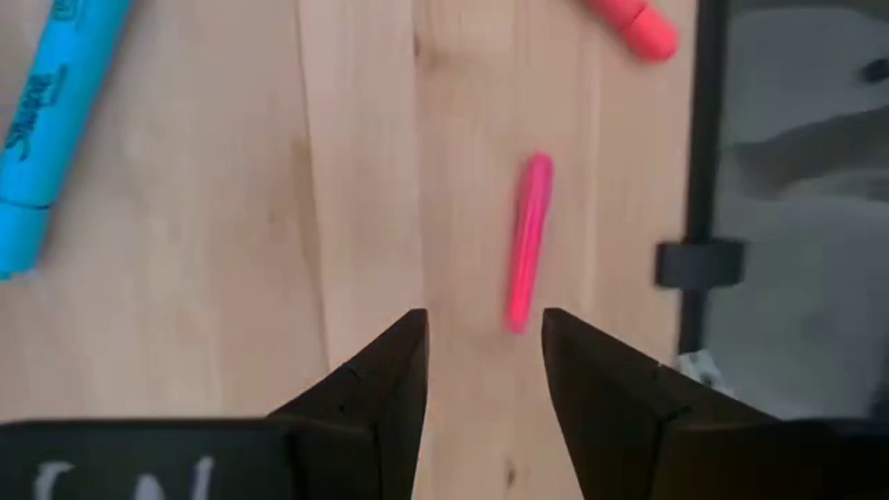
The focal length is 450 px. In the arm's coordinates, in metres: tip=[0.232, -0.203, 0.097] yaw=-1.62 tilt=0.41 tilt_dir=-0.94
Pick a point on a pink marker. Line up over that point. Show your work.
Pink marker: at (538, 174)
Going straight down, the gripper lands at: (397, 273)
Gap right in the image ≈ 0.067 m
Gap up in the image ≈ 0.046 m
Image right, in the arm's axes = (cos(yaw), sin(yaw)) = (cos(-1.62), sin(-1.62)) = (-0.049, -0.999)
Image up, in the arm's axes = (-sin(yaw), cos(yaw)) = (0.999, -0.049)
Move = gap right × image right + gap up × image up = 0.067 × (-0.049, -0.999) + 0.046 × (0.999, -0.049) = (0.043, -0.069) m
Goal = tip + move = (0.232, -0.203) + (0.043, -0.069) = (0.275, -0.272) m
Distance to move = √(0.043² + (-0.069)²) = 0.081 m
Lined up before the move (within 0.02 m)? 0.081 ≥ 0.02, so no
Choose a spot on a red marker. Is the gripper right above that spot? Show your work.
Red marker: at (643, 27)
Going straight down, the gripper lands at: (397, 273)
Gap right in the image ≈ 0.113 m
Gap up in the image ≈ 0.116 m
Image right, in the arm's axes = (cos(yaw), sin(yaw)) = (cos(-1.62), sin(-1.62)) = (-0.049, -0.999)
Image up, in the arm's axes = (-sin(yaw), cos(yaw)) = (0.999, -0.049)
Move = gap right × image right + gap up × image up = 0.113 × (-0.049, -0.999) + 0.116 × (0.999, -0.049) = (0.110, -0.119) m
Goal = tip + move = (0.232, -0.203) + (0.110, -0.119) = (0.342, -0.322) m
Distance to move = √(0.110² + (-0.119)²) = 0.162 m
Lined up (within 0.02 m)? 0.162 ≥ 0.02, so no
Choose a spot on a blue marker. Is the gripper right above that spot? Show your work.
Blue marker: at (85, 22)
Going straight down, the gripper lands at: (397, 273)
Gap right in the image ≈ -0.110 m
Gap up in the image ≈ 0.092 m
Image right, in the arm's axes = (cos(yaw), sin(yaw)) = (cos(-1.62), sin(-1.62)) = (-0.049, -0.999)
Image up, in the arm's axes = (-sin(yaw), cos(yaw)) = (0.999, -0.049)
Move = gap right × image right + gap up × image up = -0.110 × (-0.049, -0.999) + 0.092 × (0.999, -0.049) = (0.097, 0.105) m
Goal = tip + move = (0.232, -0.203) + (0.097, 0.105) = (0.329, -0.098) m
Distance to move = √(0.097² + 0.105²) = 0.143 m
Lined up (within 0.02 m)? 0.143 ≥ 0.02, so no
